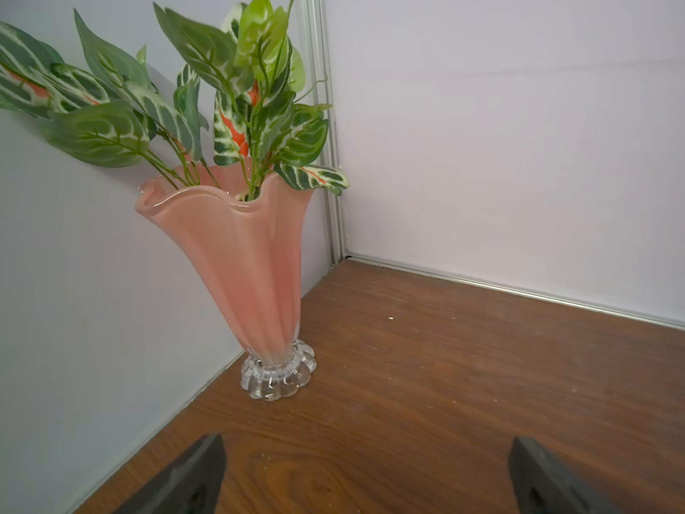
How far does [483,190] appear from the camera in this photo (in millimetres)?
475

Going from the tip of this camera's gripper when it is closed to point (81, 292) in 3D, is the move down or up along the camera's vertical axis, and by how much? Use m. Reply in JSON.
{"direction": "up", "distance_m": 0.024}

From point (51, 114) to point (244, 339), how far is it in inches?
8.79

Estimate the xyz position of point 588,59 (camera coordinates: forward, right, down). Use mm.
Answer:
(349, 307, -230)

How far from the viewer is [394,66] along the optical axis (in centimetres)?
48.8

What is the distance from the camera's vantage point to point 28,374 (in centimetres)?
27.3

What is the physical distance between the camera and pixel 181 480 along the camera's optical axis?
75 mm

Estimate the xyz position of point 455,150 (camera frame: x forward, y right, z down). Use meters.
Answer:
(0.479, 0.192, -0.165)

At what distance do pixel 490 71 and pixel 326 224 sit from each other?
369 millimetres

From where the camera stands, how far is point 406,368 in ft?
1.148

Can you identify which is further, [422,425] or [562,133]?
[562,133]

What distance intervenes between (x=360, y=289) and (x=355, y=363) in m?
0.159

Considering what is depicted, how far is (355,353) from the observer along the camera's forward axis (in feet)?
1.253

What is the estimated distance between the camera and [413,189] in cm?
54.4

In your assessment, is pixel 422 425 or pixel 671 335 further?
pixel 671 335

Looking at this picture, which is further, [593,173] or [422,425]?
[593,173]

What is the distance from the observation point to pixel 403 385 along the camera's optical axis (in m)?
0.330

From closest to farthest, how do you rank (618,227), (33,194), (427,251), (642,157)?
1. (33,194)
2. (642,157)
3. (618,227)
4. (427,251)

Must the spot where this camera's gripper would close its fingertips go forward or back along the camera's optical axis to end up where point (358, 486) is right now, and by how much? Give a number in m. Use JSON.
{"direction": "forward", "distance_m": 0.156}

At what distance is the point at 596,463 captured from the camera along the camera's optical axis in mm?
231

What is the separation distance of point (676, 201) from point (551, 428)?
328 millimetres

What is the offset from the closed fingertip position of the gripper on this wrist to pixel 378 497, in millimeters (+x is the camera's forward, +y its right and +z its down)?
(146, 24, 141)

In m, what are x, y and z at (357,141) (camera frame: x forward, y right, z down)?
(0.573, 0.032, -0.208)

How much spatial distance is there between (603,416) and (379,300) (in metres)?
0.305

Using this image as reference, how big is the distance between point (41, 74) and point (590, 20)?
0.531 m

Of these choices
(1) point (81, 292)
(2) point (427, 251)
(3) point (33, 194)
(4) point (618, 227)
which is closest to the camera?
(3) point (33, 194)

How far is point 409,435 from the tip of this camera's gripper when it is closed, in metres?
0.229
